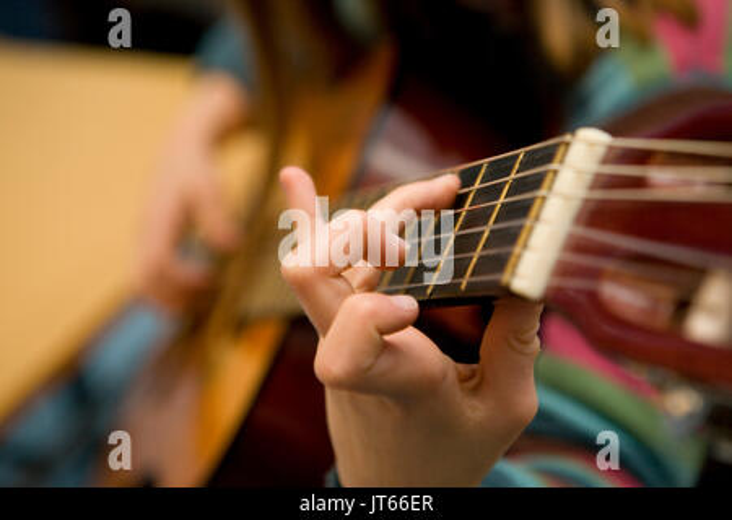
The overall length of the fret wire @ (492,221) works out to 1.9 inches.
